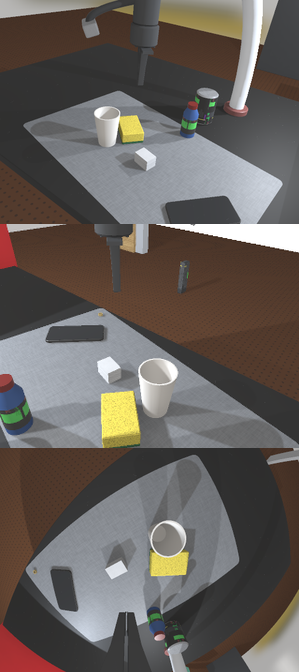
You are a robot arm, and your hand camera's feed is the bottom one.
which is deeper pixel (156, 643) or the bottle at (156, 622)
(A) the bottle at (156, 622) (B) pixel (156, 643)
(B) pixel (156, 643)

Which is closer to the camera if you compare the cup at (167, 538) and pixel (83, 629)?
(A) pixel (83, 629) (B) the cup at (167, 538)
(B) the cup at (167, 538)

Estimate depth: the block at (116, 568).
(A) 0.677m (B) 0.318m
(B) 0.318m

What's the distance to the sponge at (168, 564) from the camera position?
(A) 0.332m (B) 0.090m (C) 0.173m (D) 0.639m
(A) 0.332m

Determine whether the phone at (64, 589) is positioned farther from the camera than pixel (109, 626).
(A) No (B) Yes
(A) No

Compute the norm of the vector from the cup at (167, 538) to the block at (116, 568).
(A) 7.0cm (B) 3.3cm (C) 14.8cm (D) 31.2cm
(C) 14.8cm

